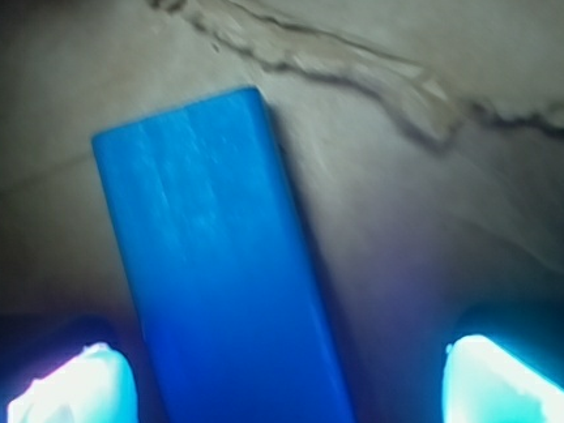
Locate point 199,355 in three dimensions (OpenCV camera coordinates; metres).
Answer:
(-0.014, 0.025, 0.075)

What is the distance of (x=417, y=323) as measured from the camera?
87 millimetres

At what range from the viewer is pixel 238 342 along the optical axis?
0.075m

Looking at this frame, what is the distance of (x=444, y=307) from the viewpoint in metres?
0.087

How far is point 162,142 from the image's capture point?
73mm

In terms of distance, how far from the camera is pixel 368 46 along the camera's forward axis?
3.37 inches

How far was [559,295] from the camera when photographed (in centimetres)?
8.5

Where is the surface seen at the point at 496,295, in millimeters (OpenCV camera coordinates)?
(43, 17, 86)

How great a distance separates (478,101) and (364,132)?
24 mm

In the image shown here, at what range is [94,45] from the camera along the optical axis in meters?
0.086

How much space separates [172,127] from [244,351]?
40 mm

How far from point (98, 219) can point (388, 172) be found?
59mm

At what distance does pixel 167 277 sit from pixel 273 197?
0.076 feet

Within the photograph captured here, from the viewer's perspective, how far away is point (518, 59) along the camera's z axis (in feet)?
0.278

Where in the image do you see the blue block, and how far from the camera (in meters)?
[223, 285], 0.074 meters
